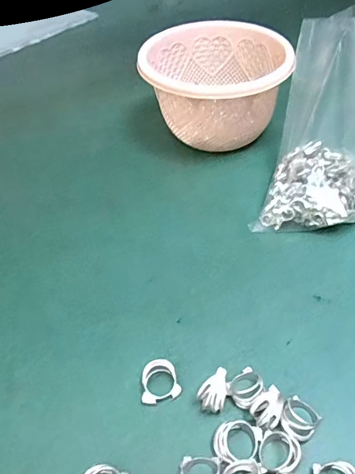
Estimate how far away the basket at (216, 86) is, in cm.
44.1
